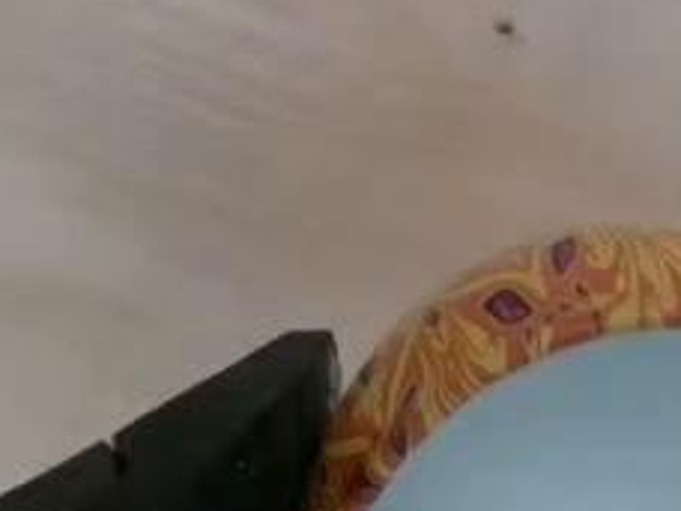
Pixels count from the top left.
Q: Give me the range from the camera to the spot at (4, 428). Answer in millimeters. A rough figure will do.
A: 159 mm
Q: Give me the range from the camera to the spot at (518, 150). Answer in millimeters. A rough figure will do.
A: 143 mm
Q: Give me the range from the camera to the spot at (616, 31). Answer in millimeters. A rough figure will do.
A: 137 mm
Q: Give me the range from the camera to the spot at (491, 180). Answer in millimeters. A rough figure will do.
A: 144 mm
